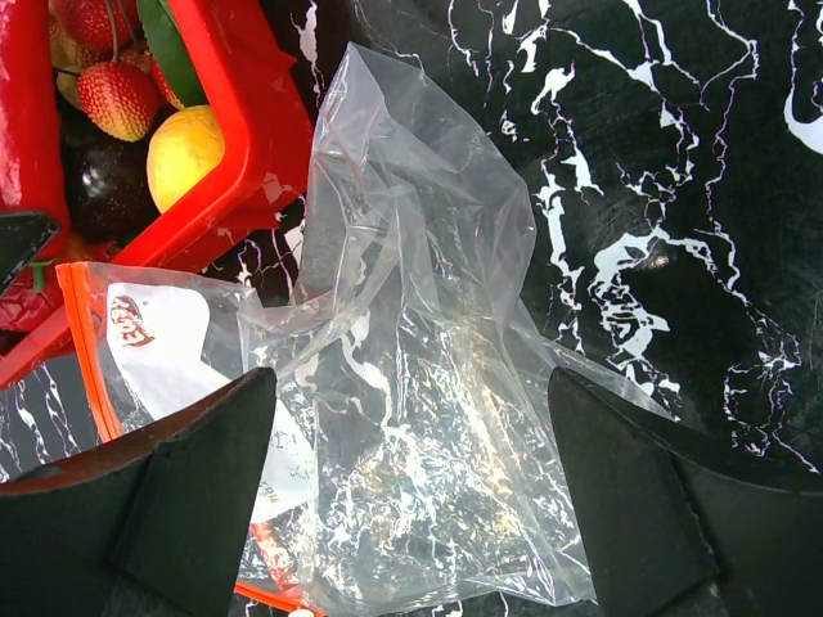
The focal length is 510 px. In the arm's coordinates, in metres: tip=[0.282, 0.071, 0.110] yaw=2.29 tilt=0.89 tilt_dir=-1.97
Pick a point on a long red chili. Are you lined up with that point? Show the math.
Long red chili: at (30, 121)
Going straight down, the gripper lands at: (512, 337)
Error right in the picture ≈ -0.206 m
Error up in the picture ≈ 0.103 m
Picture right, in the arm's axes = (cos(yaw), sin(yaw)) = (cos(2.29), sin(2.29)) = (-0.659, 0.752)
Picture up, in the arm's axes = (-sin(yaw), cos(yaw)) = (-0.752, -0.659)
Move = error right · picture right + error up · picture up = -0.206 · (-0.659, 0.752) + 0.103 · (-0.752, -0.659) = (0.058, -0.223) m
Target = tip + move = (0.282, 0.071) + (0.058, -0.223) = (0.340, -0.152) m
Length of the move = √(0.058² + (-0.223)²) = 0.230 m
Lined up (within 0.02 m)? 0.230 ≥ 0.02, so no
